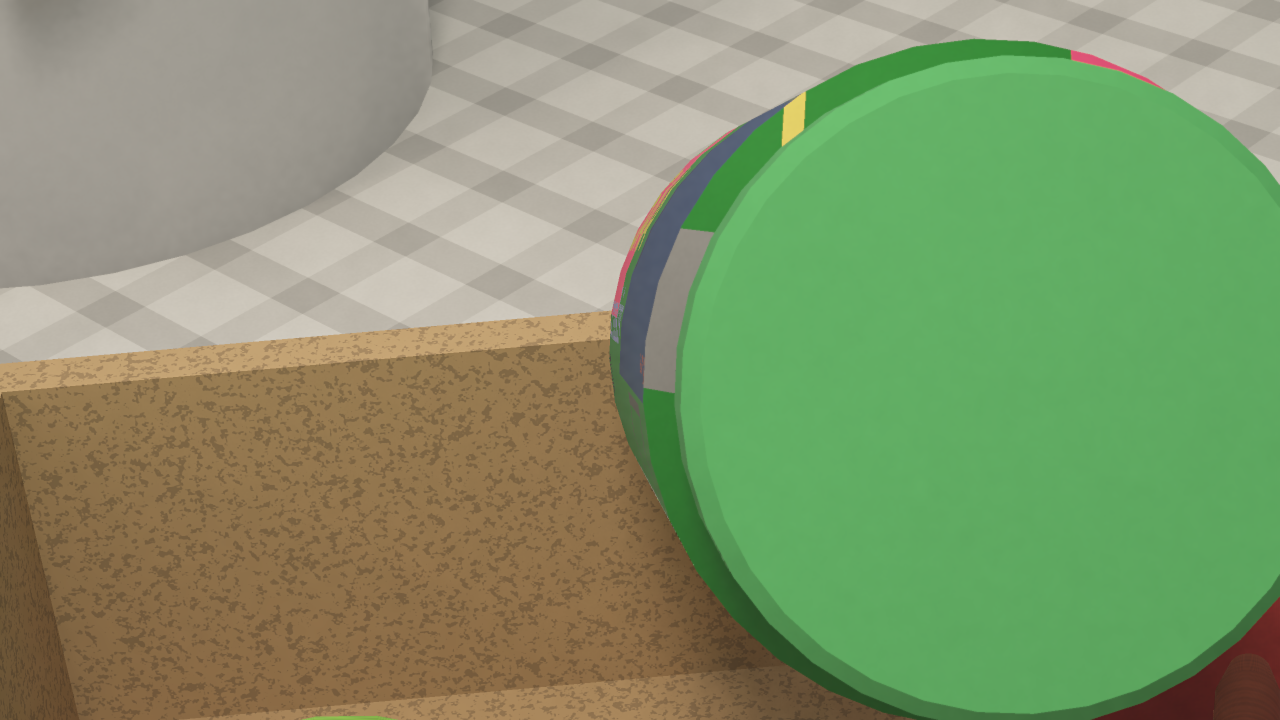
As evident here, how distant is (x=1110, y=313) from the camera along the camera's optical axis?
0.915 feet

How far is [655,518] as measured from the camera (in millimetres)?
444

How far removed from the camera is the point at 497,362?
1.395ft

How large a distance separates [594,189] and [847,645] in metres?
0.35

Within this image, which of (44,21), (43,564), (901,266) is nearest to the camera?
(901,266)

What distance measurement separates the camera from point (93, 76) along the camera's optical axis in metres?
0.57

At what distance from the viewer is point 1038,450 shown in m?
0.28

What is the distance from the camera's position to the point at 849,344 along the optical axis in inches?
10.94

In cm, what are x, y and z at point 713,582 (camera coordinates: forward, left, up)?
(29.8, -0.8, -2.5)

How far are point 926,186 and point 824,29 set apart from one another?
1.351 feet

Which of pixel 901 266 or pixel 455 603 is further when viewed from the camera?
pixel 455 603

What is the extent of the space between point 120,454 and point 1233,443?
0.696 feet

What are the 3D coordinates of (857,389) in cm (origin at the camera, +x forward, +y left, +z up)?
(27.8, -2.3, -0.3)

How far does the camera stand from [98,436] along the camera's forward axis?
428 mm

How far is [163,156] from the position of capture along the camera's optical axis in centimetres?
59.0

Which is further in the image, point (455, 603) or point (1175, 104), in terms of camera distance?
point (455, 603)

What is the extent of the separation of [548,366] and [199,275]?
19.2 cm
